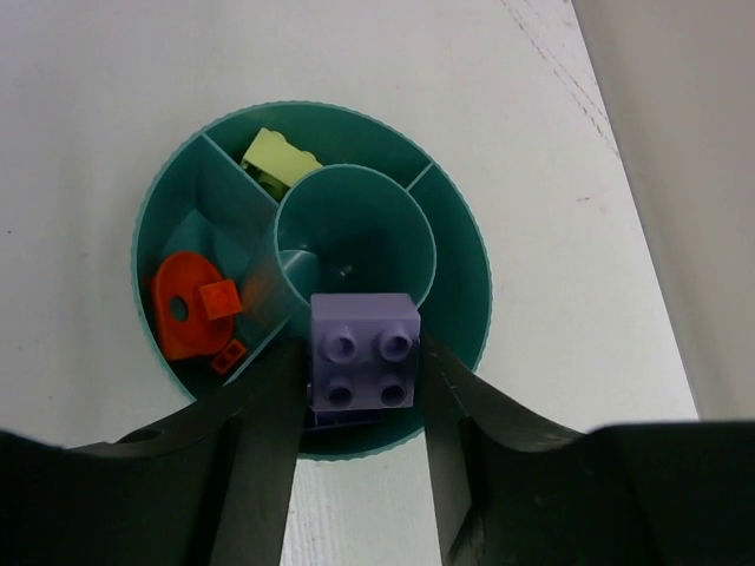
Query: Distance between end-effector fingertips and the lilac two-by-two plastic brick located at x=366, y=335, in millimetres? A rough figure will do. Format: JSON
Result: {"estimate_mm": 16}
Query: Distance between end-effector fingertips and the round teal plastic dish located at x=205, y=206, in millimetres? A rough figure will do. Format: JSON
Result: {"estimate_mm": 125}
Query: Distance between end-effector fingertips and the small yellow lego located at x=281, y=164, in millimetres? A rough figure will do. Format: JSON
Result: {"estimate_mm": 98}
